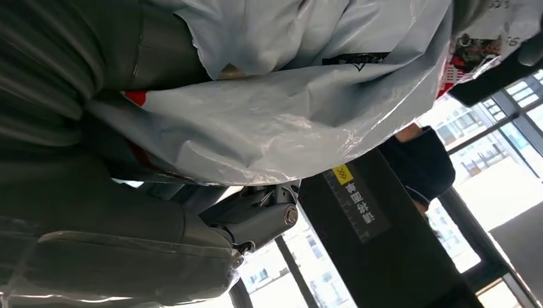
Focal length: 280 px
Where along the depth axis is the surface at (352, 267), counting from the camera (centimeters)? About 37 cm
